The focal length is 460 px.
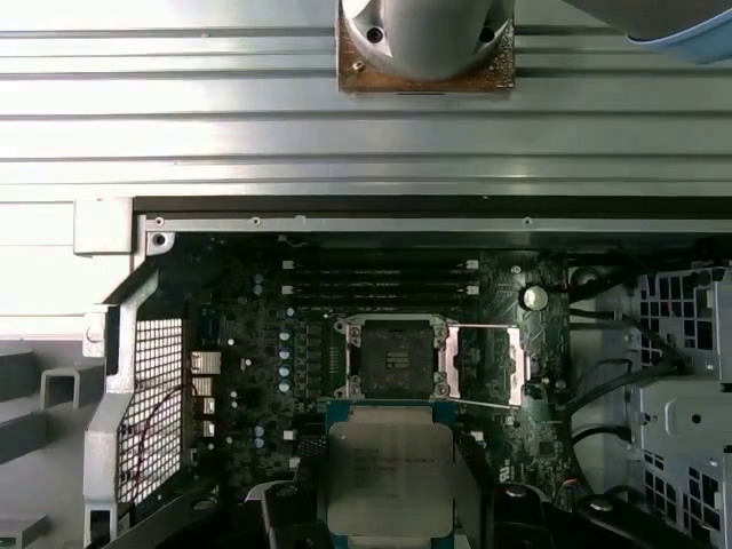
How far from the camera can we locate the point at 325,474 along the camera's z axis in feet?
0.477

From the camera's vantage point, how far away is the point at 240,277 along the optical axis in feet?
1.243

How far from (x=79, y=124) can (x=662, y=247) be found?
52.2 cm

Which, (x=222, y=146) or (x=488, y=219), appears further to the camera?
(x=222, y=146)

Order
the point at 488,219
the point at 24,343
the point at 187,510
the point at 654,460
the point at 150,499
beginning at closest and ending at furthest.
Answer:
the point at 187,510 → the point at 488,219 → the point at 150,499 → the point at 654,460 → the point at 24,343

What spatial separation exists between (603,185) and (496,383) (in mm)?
202

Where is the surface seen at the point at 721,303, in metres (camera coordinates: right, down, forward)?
(0.235, 0.016, 0.295)

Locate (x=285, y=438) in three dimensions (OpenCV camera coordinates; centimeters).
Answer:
(-6.1, 12.4, 35.3)

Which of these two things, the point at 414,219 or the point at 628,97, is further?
the point at 628,97

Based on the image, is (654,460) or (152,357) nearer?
(152,357)

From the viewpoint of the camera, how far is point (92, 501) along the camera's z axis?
0.223 metres

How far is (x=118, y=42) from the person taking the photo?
416mm

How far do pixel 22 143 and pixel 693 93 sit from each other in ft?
2.019

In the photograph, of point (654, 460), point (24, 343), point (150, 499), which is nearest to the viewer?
point (150, 499)

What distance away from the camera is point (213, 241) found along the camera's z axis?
0.316 m

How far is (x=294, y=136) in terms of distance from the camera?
0.408m

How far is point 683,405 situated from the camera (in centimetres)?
28.9

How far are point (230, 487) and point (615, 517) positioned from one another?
33.6 cm

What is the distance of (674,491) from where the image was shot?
1.104 ft

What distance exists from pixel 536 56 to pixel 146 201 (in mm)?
363

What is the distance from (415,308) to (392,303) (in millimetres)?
19

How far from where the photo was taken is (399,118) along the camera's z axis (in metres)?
0.409

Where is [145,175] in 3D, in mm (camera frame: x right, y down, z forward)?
(-197, -94, 407)
